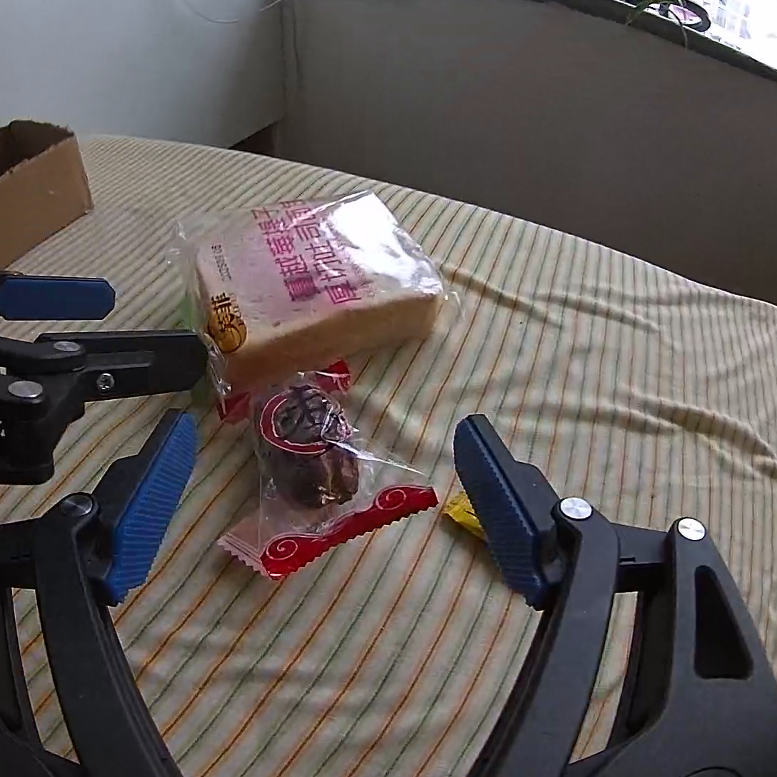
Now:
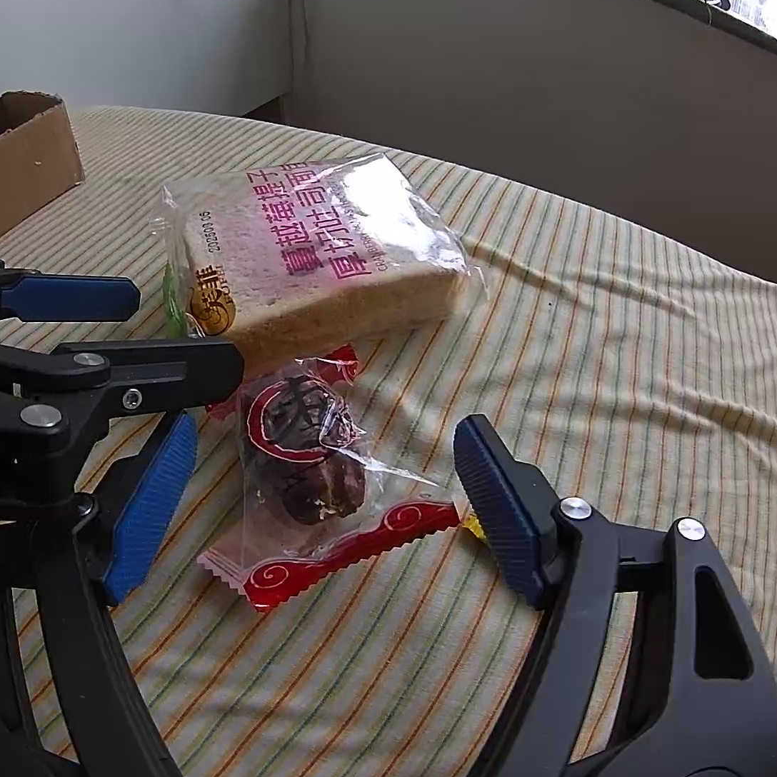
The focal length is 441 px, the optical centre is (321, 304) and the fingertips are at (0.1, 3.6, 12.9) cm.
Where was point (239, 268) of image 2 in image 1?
[248, 294]
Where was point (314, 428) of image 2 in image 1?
[316, 427]
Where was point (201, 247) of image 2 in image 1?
[214, 276]
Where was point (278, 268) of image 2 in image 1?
[282, 295]
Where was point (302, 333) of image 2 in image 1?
[303, 350]
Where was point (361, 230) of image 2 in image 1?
[352, 261]
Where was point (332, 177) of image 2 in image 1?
[326, 213]
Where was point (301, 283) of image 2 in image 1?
[301, 308]
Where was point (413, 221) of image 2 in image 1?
[397, 252]
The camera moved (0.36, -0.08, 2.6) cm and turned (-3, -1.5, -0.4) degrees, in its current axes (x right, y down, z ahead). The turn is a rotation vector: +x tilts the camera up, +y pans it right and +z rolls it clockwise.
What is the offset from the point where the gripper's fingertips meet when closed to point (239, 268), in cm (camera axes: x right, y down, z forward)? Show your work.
Same point in image 1: (248, 294)
Lens distortion: small
With the camera's turn undone = (248, 294) rotated by (3, 1.5, 0.4) degrees = (260, 270)
Disparity in x = 260 − 239 = 21 px
Pixels from centre = 260 − 321 = -61 px
Depth = (focal length × move right − pixels from centre × move ahead) / disparity = (441 × 0.36 − (-61) × 2.6) / 21 = (158.76 − (-158.6)) / 21 = 317.36 / 21 = 15.1 cm
Right of the camera = (x − centre x) × depth / focal length = (239 − 321) × 15.1 / 441 = -2.8 cm
Down from the camera = (y − centre y) × depth / focal length = (268 − 304) × 15.1 / 441 = -1.2 cm
Offset = (right, down, depth) − fingertips = (-2.8, -1.2, 15.1) − (0.1, 3.6, 12.9) = (-2.9, -4.8, 2.2) cm
Between the fingers? no
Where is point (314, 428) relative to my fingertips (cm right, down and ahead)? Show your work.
Same point in image 1: (316, 427)
Lens distortion: small
With the camera's turn undone = (316, 427) rotated by (3, 1.5, 0.4) degrees = (327, 402)
Disparity in y = 402 − 428 = -26 px
Pixels from centre = 402 − 304 = 98 px
Depth = (focal length × move down − pixels from centre × move ahead) / disparity = (441 × (-0.08) − 98 × 2.6) / (-26) = (-35.28 − 254.8) / (-26) = -290.08 / (-26) = 11.2 cm
Right of the camera = (x − centre x) × depth / focal length = (314 − 321) × 11.2 / 441 = -0.2 cm
Down from the camera = (y − centre y) × depth / focal length = (428 − 304) × 11.2 / 441 = 3.1 cm
Offset = (right, down, depth) − fingertips = (-0.2, 3.1, 11.2) − (0.1, 3.6, 12.9) = (-0.3, -0.5, -1.7) cm
Between the fingers? yes
